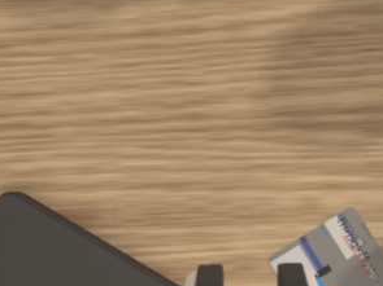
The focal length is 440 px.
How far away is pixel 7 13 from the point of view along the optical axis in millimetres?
259

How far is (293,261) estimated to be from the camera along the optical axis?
0.226m

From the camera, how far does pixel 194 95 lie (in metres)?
0.241

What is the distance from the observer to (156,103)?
0.244m
